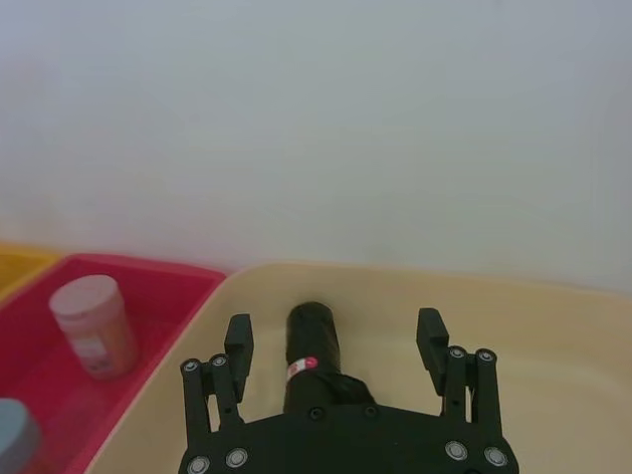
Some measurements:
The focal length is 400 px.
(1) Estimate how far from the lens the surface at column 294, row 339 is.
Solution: about 32.8 centimeters
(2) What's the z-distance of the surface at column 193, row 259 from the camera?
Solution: about 40.5 centimeters
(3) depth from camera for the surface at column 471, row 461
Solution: about 9.7 centimeters
